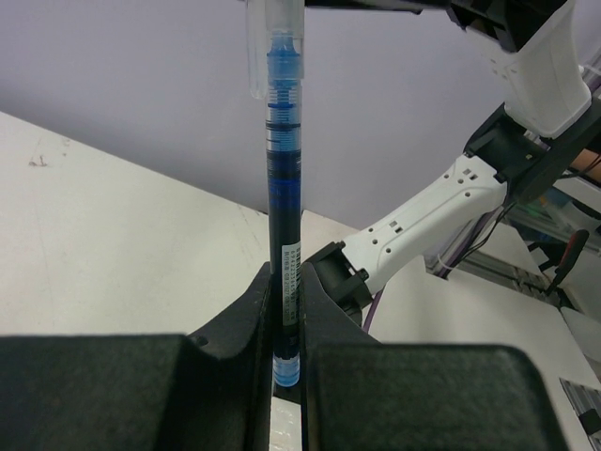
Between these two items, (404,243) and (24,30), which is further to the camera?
(24,30)

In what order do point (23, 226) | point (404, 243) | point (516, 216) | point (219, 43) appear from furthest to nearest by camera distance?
point (516, 216) > point (219, 43) > point (23, 226) > point (404, 243)

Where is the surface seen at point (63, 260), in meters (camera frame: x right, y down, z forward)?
(-0.312, 0.042, 0.465)

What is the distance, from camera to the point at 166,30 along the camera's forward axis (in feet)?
1.927

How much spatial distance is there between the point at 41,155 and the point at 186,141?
0.766ft

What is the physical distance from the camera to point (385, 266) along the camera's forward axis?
40.2 centimetres

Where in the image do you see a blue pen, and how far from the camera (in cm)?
(284, 188), 10.4 cm

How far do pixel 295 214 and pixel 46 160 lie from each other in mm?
651

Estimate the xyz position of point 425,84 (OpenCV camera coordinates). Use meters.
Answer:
(0.194, -0.233, 0.589)

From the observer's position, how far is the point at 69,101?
0.669 meters

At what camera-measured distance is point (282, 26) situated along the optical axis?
88 millimetres

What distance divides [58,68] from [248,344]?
0.768m

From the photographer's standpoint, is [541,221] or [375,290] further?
[541,221]

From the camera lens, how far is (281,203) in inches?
4.17

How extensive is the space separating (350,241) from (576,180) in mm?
451

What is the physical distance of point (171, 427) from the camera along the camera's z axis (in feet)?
0.135

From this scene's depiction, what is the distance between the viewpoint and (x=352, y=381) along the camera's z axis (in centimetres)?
3.4

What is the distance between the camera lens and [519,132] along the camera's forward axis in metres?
0.392
